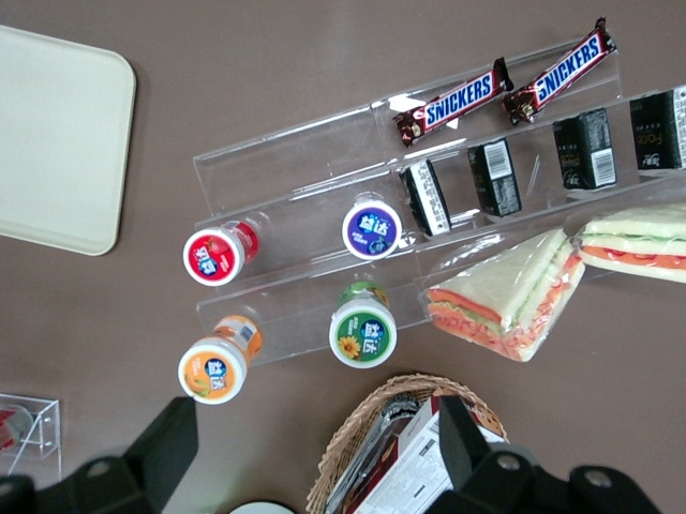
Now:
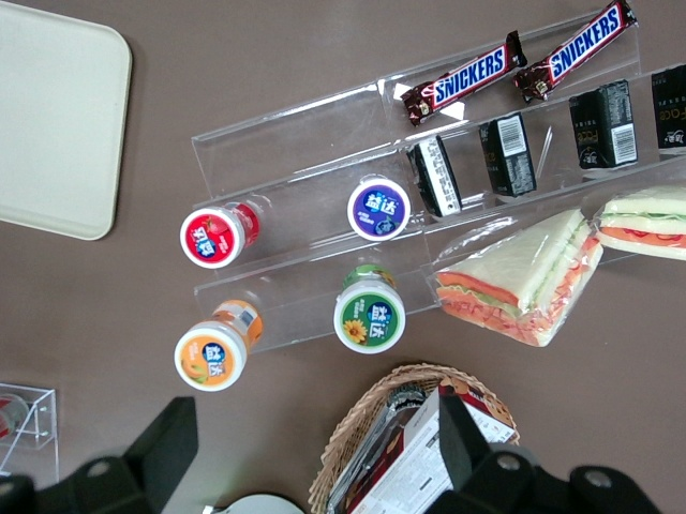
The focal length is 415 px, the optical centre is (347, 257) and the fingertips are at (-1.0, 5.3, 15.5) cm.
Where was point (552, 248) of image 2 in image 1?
[534, 269]
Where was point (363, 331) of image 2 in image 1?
[357, 347]
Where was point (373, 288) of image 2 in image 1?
[366, 307]
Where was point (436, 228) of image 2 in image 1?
[427, 247]
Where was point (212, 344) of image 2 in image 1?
[214, 359]
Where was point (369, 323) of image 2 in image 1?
[362, 339]
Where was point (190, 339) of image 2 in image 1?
[193, 355]
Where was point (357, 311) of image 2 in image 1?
[351, 328]
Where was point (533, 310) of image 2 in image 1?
[515, 327]
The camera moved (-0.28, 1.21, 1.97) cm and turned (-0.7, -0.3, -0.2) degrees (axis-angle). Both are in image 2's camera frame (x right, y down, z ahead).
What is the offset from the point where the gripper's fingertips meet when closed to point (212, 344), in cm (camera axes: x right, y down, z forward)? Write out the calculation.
Same point in image 1: (214, 359)
Lens distortion: small
With the camera's turn undone = (214, 359) rotated by (0.7, 0.3, 0.2) degrees = (216, 353)
Disparity in y = 353 - 344 = 9 px, too small to triangulate
Depth by eye ≈ 32.4 cm
Right of the camera = (x - centre x) * depth / focal length = (212 - 347) * 32.4 / 415 = -10.5 cm
Down from the camera = (y - centre y) * depth / focal length = (344 - 257) * 32.4 / 415 = 6.8 cm
From the fingertips = (right, down, depth) - fingertips = (-10.5, 6.8, 32.4) - (-1.0, 5.3, 15.5) = (-9.5, 1.5, 16.9) cm
Between the fingers? no
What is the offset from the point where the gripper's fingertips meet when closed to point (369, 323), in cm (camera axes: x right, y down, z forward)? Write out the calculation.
Same point in image 1: (362, 339)
Lens distortion: small
With the camera's turn undone = (362, 339) rotated by (0.7, 0.3, 0.2) degrees = (364, 334)
Disparity in y = 334 - 323 = 11 px
Pixels from centre = 334 - 257 = 77 px
Depth = (focal length * move down - pixels from centre * move ahead) / disparity = (415 * 1.21 - 77 * 1.97) / 11 = (502.15 - 151.69) / 11 = 350.46 / 11 = 31.9 cm
Right of the camera = (x - centre x) * depth / focal length = (369 - 347) * 31.9 / 415 = 1.7 cm
Down from the camera = (y - centre y) * depth / focal length = (323 - 257) * 31.9 / 415 = 5.1 cm
From the fingertips = (right, down, depth) - fingertips = (1.7, 5.1, 31.9) - (-1.0, 5.3, 15.5) = (2.7, -0.2, 16.4) cm
Between the fingers? no
